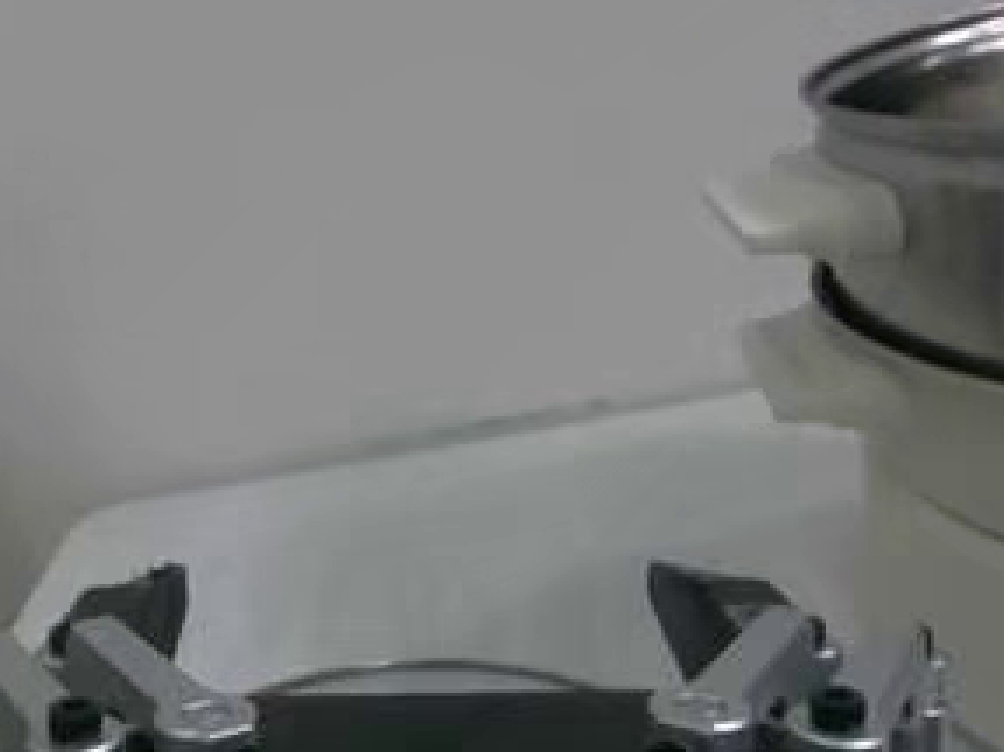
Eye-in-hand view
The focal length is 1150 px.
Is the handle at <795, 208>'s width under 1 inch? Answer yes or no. No
